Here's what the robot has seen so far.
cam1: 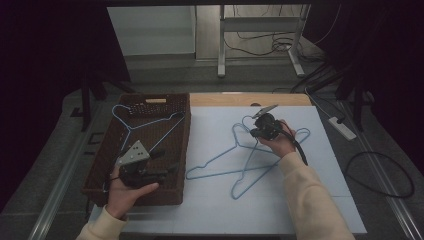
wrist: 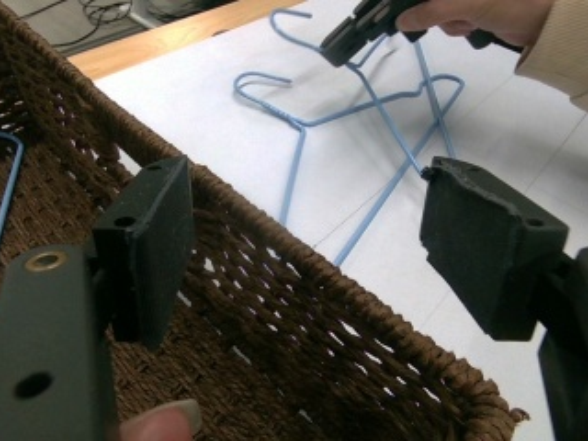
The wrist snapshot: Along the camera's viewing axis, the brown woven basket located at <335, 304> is 0.147 m out.
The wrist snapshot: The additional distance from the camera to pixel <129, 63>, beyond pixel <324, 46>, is 0.099 m.
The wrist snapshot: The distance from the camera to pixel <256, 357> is 0.233 m.
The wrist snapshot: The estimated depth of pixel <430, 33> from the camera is 0.551 m.
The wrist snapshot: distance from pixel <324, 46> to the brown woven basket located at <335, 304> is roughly 0.298 m
